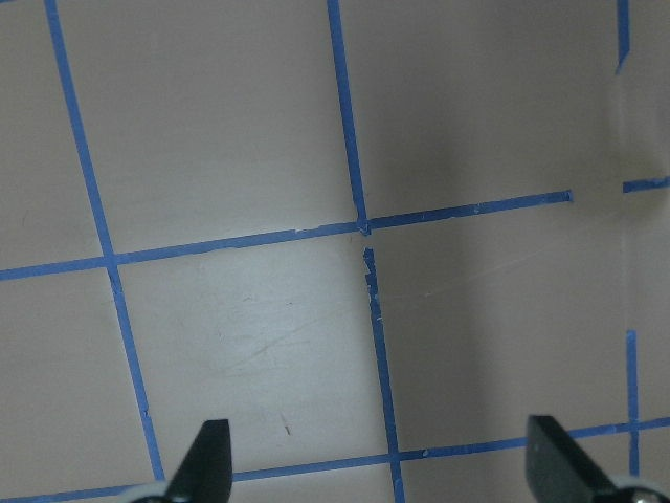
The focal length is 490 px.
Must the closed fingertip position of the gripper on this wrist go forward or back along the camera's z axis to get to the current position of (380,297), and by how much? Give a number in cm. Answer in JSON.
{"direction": "forward", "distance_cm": 30.0}

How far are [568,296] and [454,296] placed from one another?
0.352ft

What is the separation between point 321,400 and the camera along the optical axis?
18.90 inches

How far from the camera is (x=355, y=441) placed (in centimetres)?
48.8

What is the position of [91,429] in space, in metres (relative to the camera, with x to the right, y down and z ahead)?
(-0.248, 0.177, 0.488)

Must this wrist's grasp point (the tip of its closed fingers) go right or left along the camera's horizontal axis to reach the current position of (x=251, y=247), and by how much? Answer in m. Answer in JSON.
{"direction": "left", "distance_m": 0.093}

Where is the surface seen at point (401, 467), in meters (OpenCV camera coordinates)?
(0.065, 0.217, 0.493)

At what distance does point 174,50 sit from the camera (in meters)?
0.420

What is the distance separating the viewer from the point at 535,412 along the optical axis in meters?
0.480

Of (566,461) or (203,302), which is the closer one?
(566,461)

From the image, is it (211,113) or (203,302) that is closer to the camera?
(211,113)

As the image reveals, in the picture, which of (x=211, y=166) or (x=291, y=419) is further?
(x=291, y=419)

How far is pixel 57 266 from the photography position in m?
0.457

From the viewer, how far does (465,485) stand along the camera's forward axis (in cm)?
49.6

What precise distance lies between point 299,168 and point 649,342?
0.372 m

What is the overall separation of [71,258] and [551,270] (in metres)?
0.449

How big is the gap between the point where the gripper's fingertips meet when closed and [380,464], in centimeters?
36.8

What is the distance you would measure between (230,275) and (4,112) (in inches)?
9.69

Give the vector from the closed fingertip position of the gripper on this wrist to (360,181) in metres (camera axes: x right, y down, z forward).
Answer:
(0.008, -0.122, 0.280)

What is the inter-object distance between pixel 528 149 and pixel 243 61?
0.861ft

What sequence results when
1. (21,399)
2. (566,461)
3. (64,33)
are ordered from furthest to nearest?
1. (21,399)
2. (64,33)
3. (566,461)

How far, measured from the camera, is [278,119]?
430 mm

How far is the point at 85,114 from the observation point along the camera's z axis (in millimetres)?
431

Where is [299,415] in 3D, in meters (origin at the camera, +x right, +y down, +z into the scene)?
(-0.038, 0.161, 0.483)

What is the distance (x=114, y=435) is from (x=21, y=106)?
1.065 feet

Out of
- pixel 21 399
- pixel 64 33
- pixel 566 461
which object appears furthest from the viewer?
pixel 21 399

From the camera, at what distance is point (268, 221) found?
0.448 metres
